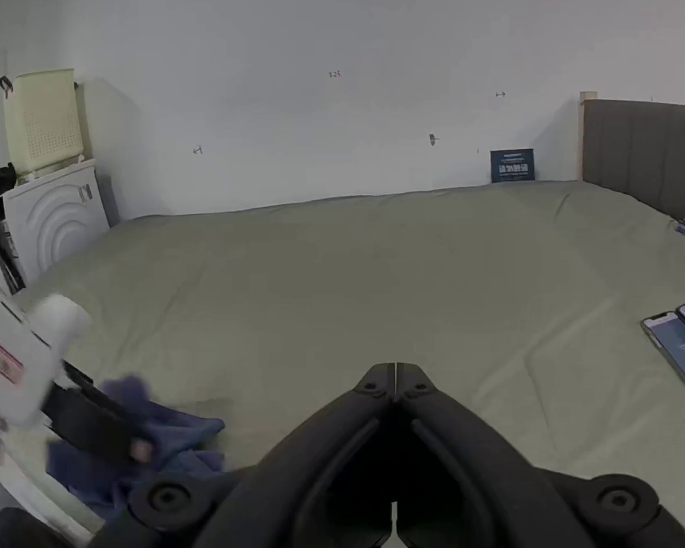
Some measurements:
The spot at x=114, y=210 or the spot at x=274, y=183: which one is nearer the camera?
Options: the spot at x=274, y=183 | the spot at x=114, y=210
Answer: the spot at x=274, y=183
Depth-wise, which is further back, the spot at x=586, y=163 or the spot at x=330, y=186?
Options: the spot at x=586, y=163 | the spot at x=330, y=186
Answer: the spot at x=330, y=186
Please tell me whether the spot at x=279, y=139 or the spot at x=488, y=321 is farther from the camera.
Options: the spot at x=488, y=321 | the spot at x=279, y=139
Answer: the spot at x=279, y=139
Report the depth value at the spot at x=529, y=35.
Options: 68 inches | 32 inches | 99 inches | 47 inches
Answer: 32 inches
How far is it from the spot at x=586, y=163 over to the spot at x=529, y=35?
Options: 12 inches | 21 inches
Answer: 21 inches
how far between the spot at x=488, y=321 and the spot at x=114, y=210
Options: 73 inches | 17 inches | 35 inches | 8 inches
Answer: 73 inches
